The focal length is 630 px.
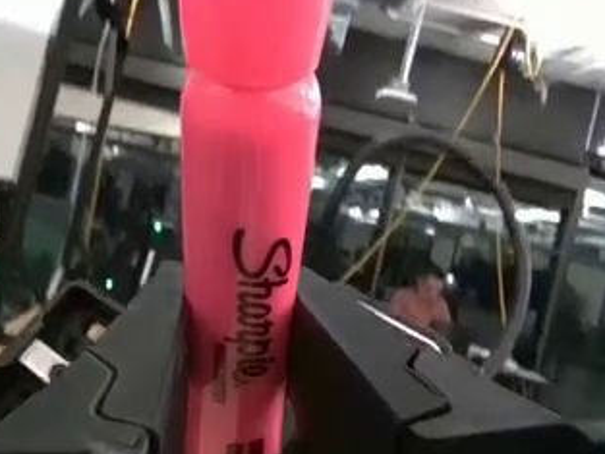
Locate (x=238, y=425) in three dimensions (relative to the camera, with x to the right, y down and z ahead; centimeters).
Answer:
(-1.0, 3.0, 9.7)

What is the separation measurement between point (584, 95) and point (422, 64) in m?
1.132

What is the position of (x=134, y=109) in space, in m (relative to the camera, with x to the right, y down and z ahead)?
(-1.092, -0.767, 3.949)

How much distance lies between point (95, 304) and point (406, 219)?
4435 mm

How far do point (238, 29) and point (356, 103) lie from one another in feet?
15.368

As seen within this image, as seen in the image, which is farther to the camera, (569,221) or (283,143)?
(569,221)

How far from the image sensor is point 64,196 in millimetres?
3329

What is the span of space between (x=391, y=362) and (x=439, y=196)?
15.126ft

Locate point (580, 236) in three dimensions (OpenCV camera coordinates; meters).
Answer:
(1.949, 0.058, 4.929)

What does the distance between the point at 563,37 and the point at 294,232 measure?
14.354 ft

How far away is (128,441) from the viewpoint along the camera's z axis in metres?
0.054

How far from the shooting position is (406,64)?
4665 mm

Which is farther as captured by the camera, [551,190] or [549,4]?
[551,190]

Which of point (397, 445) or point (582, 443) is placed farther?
point (397, 445)

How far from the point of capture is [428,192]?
15.024 feet

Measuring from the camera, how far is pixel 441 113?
473.6 cm

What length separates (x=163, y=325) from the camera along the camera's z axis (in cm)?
8.1

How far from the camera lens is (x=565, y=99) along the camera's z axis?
4782mm

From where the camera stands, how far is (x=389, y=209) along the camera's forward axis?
14.956 ft

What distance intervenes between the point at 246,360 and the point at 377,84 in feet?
15.474

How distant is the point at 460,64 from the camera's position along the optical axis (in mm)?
4748

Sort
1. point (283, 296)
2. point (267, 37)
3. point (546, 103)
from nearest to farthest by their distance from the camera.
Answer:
point (267, 37)
point (283, 296)
point (546, 103)

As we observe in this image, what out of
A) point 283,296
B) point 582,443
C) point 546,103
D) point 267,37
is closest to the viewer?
point 582,443
